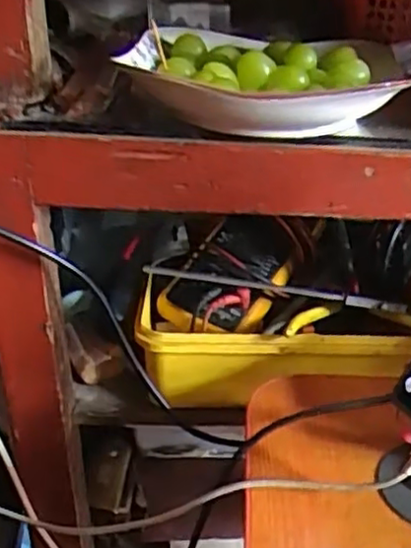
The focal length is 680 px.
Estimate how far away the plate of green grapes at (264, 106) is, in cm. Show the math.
Opposite edges: (110, 58), (410, 81)
True span ≈ 21.4 cm
Span in pixels = √((410 − 110)² + (81 − 58)²) = 301 px
Distance = focal length × true span / span in pixels = 680 × 21.4 / 301 = 48.3 cm
